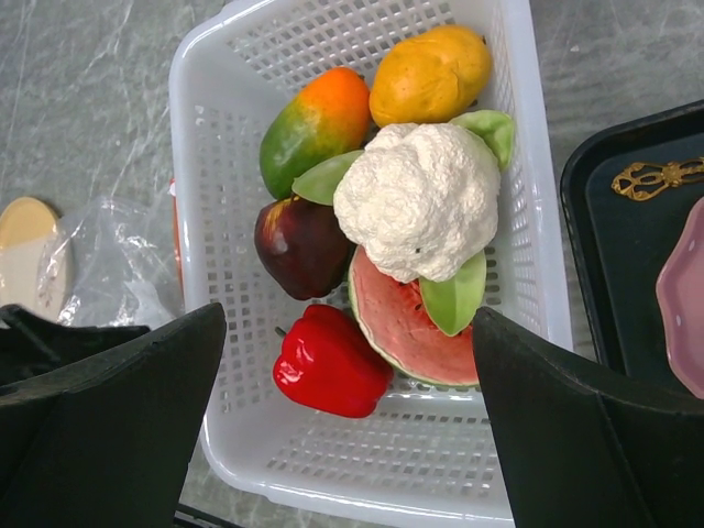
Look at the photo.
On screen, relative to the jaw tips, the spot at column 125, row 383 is lower.
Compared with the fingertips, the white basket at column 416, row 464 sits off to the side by 4.3 centimeters right.
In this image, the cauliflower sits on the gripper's right.
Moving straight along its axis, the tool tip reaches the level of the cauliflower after 11.4 centimeters.
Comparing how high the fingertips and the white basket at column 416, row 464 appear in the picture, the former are higher.
